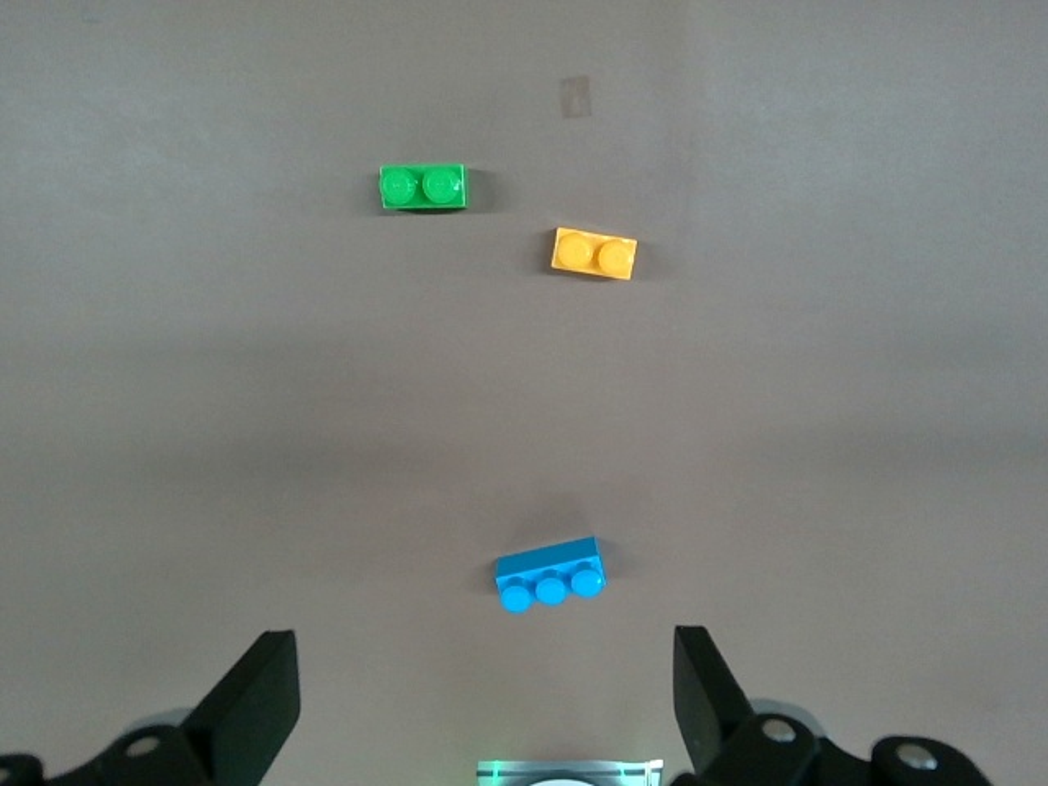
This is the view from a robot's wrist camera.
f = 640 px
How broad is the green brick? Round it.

3 cm

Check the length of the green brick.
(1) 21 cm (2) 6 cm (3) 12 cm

2

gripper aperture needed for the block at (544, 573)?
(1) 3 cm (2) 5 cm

2

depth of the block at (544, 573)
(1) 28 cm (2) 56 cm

2

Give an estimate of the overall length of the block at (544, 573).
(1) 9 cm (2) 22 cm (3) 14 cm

1

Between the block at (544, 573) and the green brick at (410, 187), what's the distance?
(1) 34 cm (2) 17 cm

1

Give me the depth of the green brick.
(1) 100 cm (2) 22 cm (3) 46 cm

3

